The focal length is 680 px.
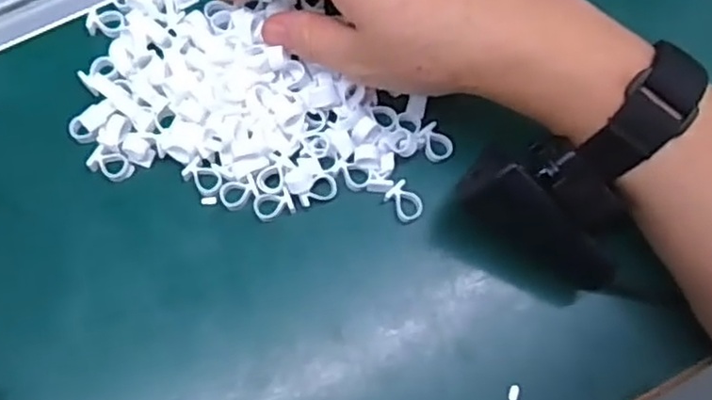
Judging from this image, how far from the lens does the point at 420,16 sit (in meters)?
0.270

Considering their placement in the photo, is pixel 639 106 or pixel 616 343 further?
pixel 616 343

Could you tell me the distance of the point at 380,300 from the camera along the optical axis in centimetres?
30.8

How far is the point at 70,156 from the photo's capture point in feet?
1.066

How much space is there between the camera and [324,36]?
300 mm

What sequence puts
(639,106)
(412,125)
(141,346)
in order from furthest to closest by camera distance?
(412,125) > (141,346) > (639,106)

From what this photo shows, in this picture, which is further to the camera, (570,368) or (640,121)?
(570,368)

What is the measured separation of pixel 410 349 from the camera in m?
0.302

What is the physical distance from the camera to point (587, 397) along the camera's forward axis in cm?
30.4

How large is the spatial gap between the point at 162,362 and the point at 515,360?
156 millimetres

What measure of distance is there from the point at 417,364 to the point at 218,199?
0.393ft

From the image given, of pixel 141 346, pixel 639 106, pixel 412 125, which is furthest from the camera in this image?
pixel 412 125

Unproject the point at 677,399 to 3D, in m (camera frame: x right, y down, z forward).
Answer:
(0.244, 0.152, 0.520)

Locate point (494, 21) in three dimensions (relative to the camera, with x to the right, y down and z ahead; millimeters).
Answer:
(54, -69, 267)

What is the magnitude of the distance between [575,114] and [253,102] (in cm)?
14.5

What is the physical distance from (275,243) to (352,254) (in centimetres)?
3.6

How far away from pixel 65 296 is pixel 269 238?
9.4 centimetres

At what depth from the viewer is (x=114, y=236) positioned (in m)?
0.312

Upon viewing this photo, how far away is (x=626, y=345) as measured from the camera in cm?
30.8

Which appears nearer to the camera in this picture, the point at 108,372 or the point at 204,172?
the point at 108,372

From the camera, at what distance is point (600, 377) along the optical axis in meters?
0.306

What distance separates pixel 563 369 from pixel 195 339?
6.50 inches

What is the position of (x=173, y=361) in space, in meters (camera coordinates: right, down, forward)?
(-0.081, 0.072, 0.295)
